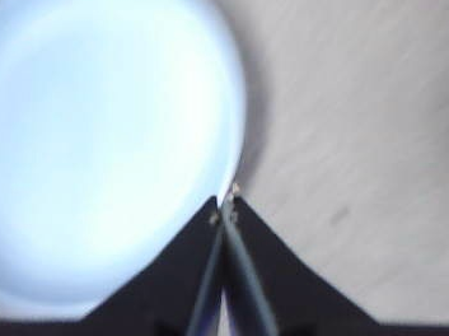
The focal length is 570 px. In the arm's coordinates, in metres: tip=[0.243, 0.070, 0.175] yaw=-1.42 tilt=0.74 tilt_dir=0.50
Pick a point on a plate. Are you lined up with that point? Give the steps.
Plate: pixel (76, 116)
Spot straight below the gripper: (325, 264)
Error right in the image ≈ -0.141 m
Error up in the image ≈ 0.084 m
Image right, in the arm's axes = (cos(yaw), sin(yaw)) = (cos(-1.42), sin(-1.42)) = (0.150, -0.989)
Image up, in the arm's axes = (-sin(yaw), cos(yaw)) = (0.989, 0.150)
Move = error right × image right + error up × image up = -0.141 × (0.150, -0.989) + 0.084 × (0.989, 0.150) = (0.062, 0.152) m
Goal = tip + move = (0.243, 0.070) + (0.062, 0.152) = (0.305, 0.222) m
Distance to move = √(0.062² + 0.152²) = 0.164 m
Lined up (within 0.02 m)? 0.164 ≥ 0.02, so no
